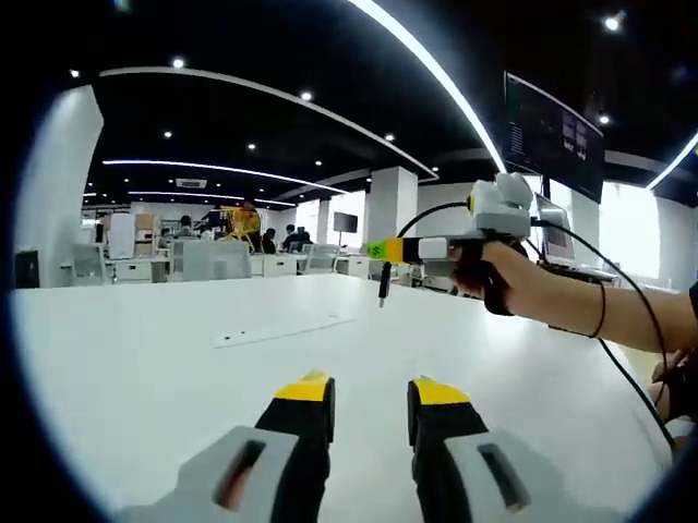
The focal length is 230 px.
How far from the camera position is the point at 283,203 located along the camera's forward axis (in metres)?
5.638

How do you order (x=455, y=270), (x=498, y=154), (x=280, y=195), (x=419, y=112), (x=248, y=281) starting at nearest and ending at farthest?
(x=455, y=270) < (x=248, y=281) < (x=419, y=112) < (x=498, y=154) < (x=280, y=195)

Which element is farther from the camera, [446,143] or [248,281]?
[446,143]

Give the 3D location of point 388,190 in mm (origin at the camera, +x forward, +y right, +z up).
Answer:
(4299, 439, 1532)

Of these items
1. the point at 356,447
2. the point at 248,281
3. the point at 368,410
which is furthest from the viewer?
the point at 248,281

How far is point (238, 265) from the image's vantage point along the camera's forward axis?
128.8cm

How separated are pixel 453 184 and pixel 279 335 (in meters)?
5.329

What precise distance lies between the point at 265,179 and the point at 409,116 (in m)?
3.862

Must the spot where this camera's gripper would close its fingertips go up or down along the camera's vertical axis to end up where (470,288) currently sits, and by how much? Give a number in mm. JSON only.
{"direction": "up", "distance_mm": 28}

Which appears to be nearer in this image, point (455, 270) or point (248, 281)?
point (455, 270)

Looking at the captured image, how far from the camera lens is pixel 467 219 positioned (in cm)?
456.9

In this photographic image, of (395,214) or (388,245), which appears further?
(395,214)

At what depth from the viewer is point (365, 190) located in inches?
217.09

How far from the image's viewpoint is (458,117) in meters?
2.541

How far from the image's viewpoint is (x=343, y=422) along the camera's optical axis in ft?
0.558

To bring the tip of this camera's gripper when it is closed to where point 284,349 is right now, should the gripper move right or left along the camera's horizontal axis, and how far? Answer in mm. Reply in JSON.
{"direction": "left", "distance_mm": 118}

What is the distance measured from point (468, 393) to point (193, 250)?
142.7cm

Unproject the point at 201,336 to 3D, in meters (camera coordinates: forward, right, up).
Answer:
(0.292, -0.269, -0.110)

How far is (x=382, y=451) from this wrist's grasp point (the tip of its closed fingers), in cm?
9.2

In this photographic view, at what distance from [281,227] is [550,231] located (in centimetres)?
591.0

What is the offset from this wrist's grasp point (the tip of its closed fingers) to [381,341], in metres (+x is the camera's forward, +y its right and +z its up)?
(0.243, 0.027, -0.070)

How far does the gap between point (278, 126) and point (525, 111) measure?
3.613m

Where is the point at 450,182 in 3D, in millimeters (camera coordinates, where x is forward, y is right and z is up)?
(4902, 1993, 2031)

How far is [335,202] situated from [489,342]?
575.7cm

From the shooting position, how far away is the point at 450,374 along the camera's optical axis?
25.9 centimetres

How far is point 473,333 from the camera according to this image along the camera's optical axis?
15.85 inches

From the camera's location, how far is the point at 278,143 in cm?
353.5
